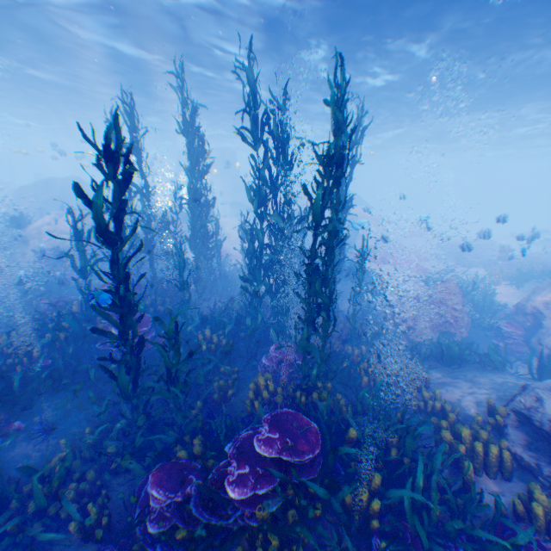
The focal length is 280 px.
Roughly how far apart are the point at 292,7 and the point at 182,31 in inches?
227

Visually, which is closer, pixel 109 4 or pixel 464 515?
pixel 464 515

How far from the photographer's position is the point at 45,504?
14.8ft

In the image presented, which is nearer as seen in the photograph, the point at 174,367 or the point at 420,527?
the point at 420,527

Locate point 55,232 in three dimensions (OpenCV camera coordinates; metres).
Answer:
(-12.68, -2.51, 15.88)

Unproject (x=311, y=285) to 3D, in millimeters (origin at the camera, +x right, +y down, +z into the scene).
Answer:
(758, 210, 5844)

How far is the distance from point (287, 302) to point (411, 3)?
13.0 metres

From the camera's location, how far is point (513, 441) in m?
5.13

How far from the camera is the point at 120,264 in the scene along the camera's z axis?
15.0 ft

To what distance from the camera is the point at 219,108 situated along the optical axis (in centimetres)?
2652

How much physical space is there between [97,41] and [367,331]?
2041 centimetres

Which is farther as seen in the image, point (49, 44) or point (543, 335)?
point (49, 44)

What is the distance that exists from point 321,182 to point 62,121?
44.8m

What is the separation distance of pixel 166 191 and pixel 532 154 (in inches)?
2272

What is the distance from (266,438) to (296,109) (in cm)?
2799

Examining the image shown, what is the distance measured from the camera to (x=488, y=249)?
26.1 meters

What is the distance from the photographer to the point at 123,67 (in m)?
18.2

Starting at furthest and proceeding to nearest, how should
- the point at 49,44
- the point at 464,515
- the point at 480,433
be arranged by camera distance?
the point at 49,44 → the point at 480,433 → the point at 464,515

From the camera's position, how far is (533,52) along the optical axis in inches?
556

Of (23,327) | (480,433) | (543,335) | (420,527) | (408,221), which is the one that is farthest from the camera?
(408,221)

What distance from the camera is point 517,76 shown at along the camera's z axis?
55.5 feet

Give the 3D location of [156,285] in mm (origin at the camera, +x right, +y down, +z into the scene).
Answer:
(-4490, 373, 10375)

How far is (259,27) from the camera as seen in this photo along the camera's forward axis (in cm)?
1309
